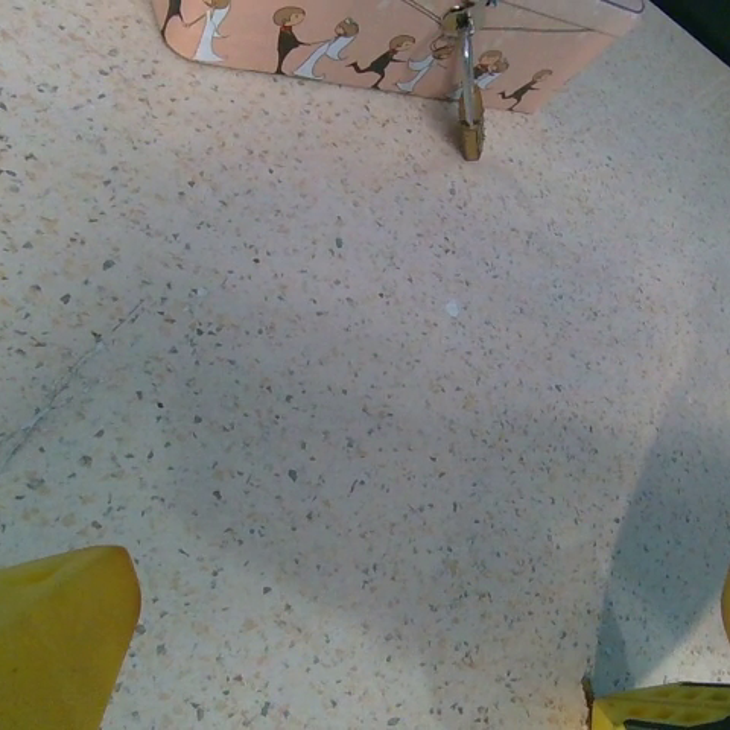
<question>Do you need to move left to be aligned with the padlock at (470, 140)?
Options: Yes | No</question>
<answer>No</answer>
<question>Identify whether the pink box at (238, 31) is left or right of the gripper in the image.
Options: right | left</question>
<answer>left</answer>
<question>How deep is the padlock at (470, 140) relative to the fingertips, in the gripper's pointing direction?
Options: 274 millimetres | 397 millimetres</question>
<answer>274 millimetres</answer>
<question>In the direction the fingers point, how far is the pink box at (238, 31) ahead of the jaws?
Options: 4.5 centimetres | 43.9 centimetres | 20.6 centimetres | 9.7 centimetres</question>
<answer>20.6 centimetres</answer>
